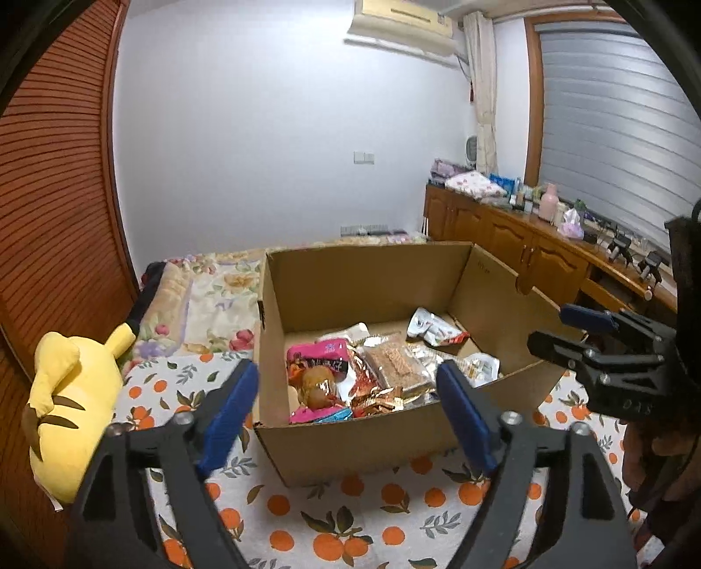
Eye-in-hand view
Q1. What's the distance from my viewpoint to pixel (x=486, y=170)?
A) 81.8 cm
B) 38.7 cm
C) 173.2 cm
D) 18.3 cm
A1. C) 173.2 cm

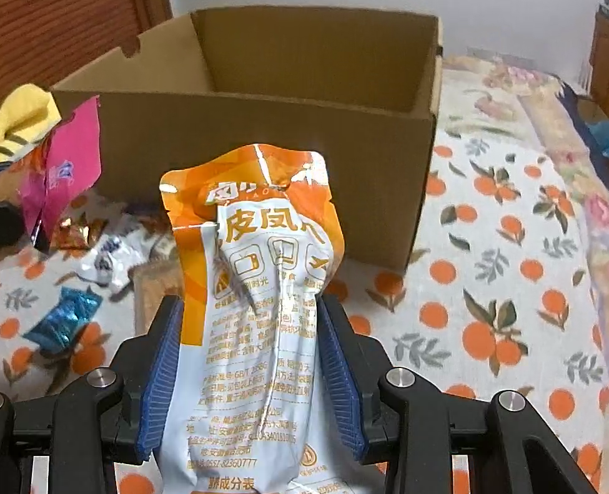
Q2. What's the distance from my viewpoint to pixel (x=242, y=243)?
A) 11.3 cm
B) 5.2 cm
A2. A) 11.3 cm

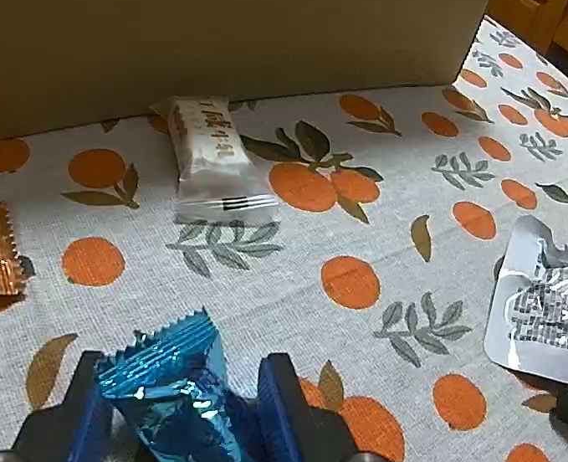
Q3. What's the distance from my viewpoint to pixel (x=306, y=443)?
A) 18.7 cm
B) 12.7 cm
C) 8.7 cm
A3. C) 8.7 cm

